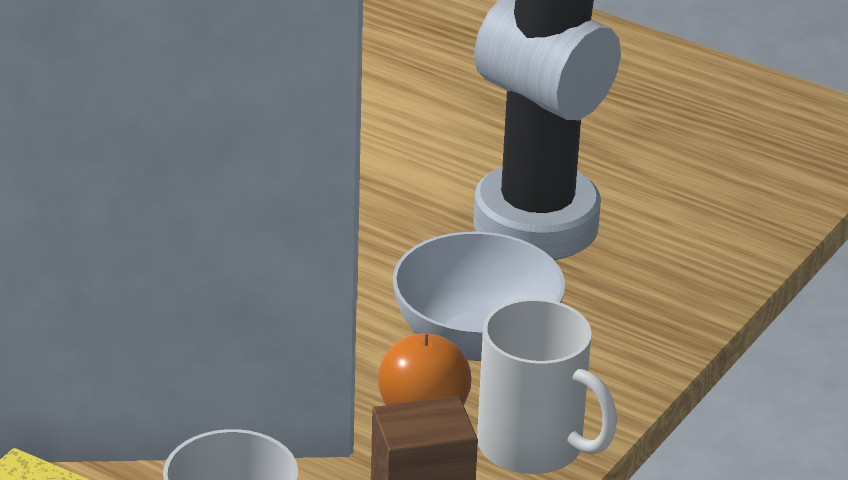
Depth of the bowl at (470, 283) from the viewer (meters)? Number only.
2.00

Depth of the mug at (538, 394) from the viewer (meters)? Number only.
1.80

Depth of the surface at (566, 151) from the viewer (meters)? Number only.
2.03

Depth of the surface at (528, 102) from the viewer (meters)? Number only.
2.00

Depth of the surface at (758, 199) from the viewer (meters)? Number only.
2.14

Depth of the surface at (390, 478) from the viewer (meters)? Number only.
1.76

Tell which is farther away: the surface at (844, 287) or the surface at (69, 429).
surface at (844, 287)

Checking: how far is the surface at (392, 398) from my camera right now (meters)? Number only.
1.86

